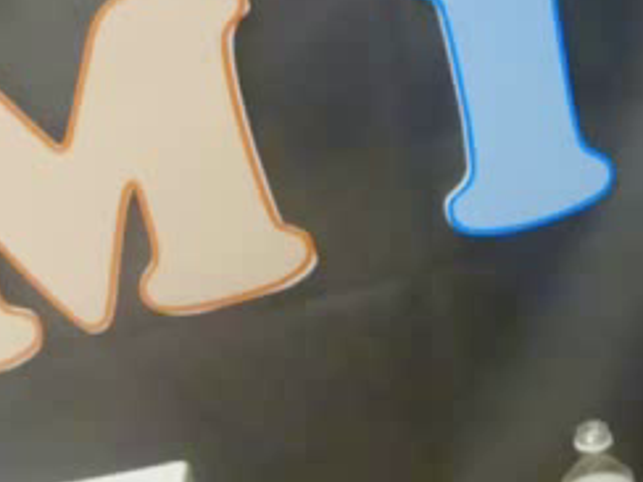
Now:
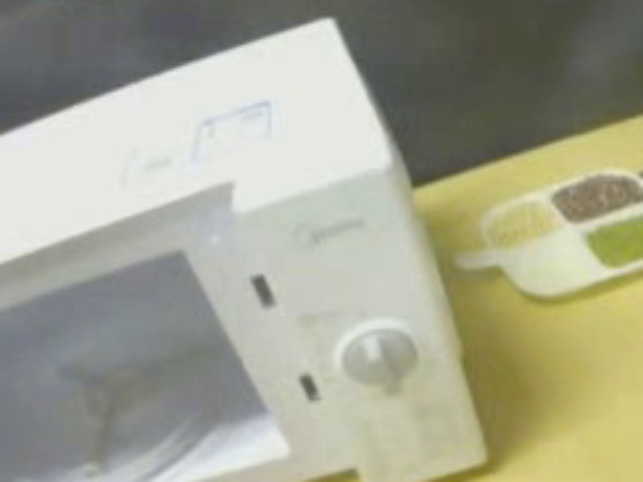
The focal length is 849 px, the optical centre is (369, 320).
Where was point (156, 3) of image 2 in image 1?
[33, 393]
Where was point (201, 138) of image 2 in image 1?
out of view
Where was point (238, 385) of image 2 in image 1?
out of view
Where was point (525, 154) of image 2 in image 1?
out of view
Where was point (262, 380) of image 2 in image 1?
out of view
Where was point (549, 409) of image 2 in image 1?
out of view
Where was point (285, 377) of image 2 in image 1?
out of view
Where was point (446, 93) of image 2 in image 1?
out of view
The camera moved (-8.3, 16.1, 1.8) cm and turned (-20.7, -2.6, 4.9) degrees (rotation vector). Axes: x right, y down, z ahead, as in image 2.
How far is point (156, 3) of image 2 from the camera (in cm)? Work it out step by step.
Match in image 1: (33, 393)
Lens distortion: too large to triangulate
Estimated depth ≈ 68.3 cm
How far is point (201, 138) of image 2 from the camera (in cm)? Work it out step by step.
Match in image 1: out of view, so can't triangulate
Estimated depth ≈ 47.4 cm
